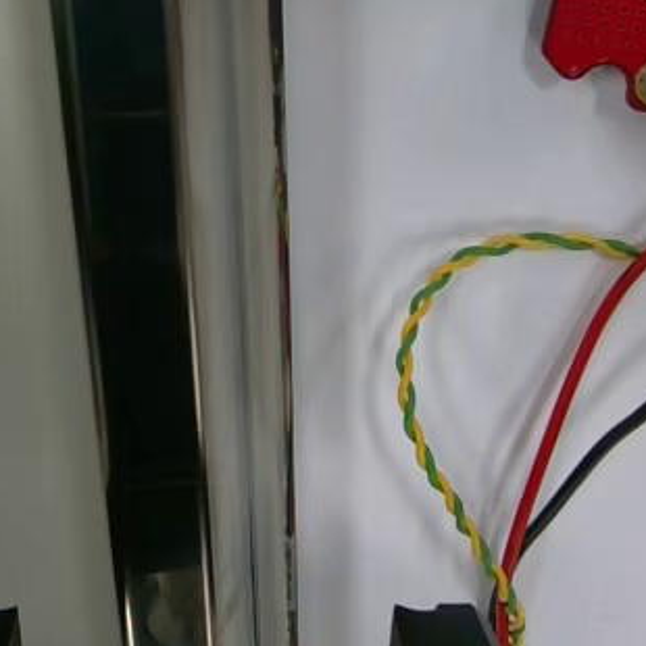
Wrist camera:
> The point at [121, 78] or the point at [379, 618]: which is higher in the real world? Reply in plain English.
The point at [121, 78] is higher.
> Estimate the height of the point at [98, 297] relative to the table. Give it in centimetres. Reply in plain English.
It's 3.1 cm up.
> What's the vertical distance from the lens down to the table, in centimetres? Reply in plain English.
It's 10.8 cm up.
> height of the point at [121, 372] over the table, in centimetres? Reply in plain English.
It's 3.1 cm up.
